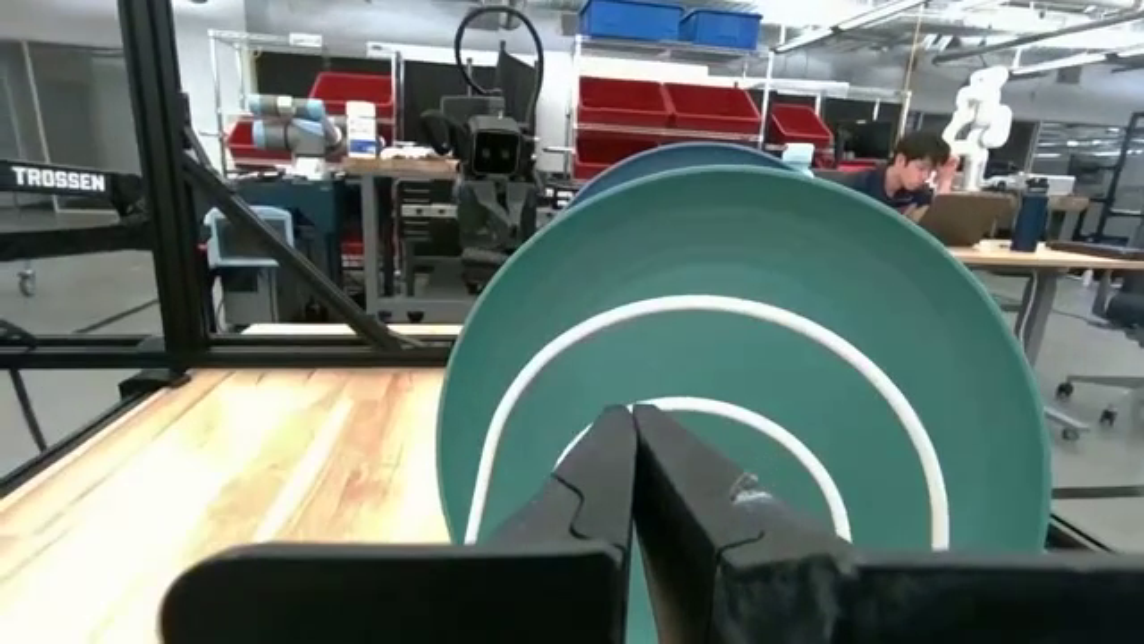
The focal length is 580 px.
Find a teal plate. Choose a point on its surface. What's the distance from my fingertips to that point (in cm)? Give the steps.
Where the fingertips would meet: pixel (633, 421), depth: about 10.9 cm
Teal plate: pixel (751, 285), depth: about 23.0 cm
Ahead = object depth - fingertip depth = 23.0 - 10.9 = 12.1 cm
Right of the fingertips: about 5.9 cm
Down from the fingertips: about -3.4 cm
Distance = sqrt(ahead^2 + right^2 + down^2) = sqrt(12.1^2 + 5.9^2 + (-3.4)^2) = 13.9 cm
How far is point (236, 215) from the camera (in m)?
0.625
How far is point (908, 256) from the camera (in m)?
0.219
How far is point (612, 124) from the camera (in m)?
3.139
